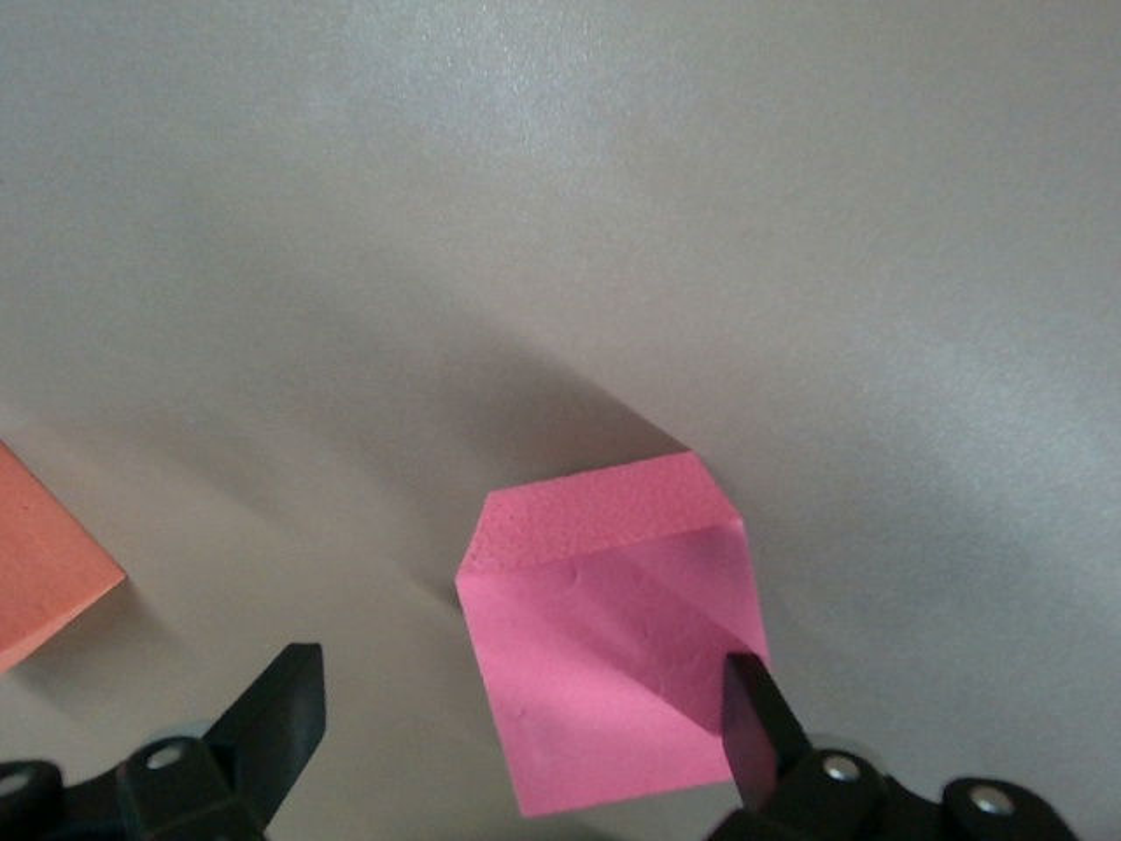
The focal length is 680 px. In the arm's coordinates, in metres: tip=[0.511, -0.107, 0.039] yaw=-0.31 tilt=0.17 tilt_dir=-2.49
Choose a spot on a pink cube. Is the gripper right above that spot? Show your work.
Pink cube: pixel (612, 649)
Going straight down, the gripper lands at: (523, 684)
Error right in the picture: about 0.022 m
Error up in the picture: about 0.019 m
Picture right, in the arm's axes = (cos(yaw), sin(yaw)) = (cos(-0.31), sin(-0.31)) = (0.952, -0.305)
Picture up, in the arm's axes = (-sin(yaw), cos(yaw)) = (0.305, 0.952)
Move = error right * picture right + error up * picture up = 0.022 * (0.952, -0.305) + 0.019 * (0.305, 0.952) = (0.027, 0.011) m
Target = tip + move = (0.511, -0.107) + (0.027, 0.011) = (0.538, -0.096) m
Distance to move = sqrt(0.027^2 + 0.011^2) = 0.029 m
Lined up (within 0.02 m)? 0.029 >= 0.02, so no
